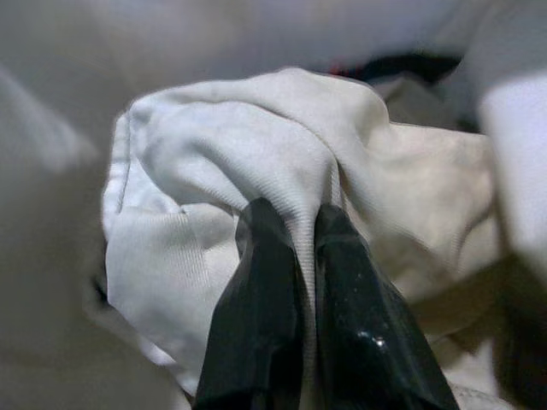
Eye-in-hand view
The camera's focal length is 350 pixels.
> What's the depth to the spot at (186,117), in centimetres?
13.4 cm
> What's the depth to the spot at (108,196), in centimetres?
14.5 cm
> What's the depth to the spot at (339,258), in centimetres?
7.1 cm
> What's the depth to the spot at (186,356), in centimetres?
10.1 cm
